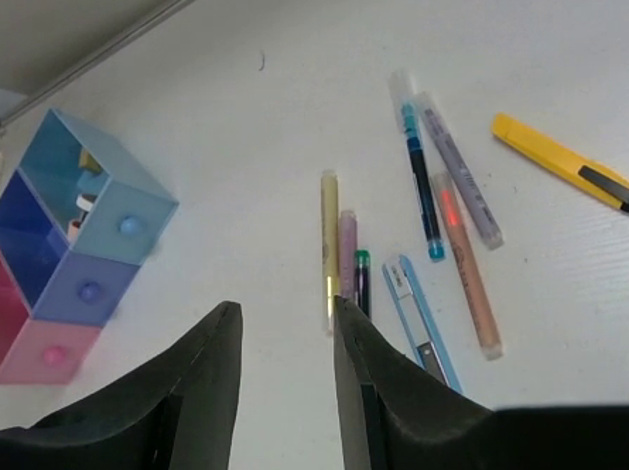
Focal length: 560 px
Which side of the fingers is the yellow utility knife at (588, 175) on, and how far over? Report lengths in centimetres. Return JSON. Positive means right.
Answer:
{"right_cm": 16.1}
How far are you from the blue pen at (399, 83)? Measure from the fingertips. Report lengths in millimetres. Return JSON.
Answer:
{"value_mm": 295}
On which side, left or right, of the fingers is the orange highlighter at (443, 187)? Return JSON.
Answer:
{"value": "right"}
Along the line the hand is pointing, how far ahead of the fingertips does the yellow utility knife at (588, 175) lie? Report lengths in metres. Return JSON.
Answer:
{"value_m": 0.141}
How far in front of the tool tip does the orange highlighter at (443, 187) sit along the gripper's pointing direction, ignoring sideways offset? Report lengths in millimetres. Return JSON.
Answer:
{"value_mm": 174}
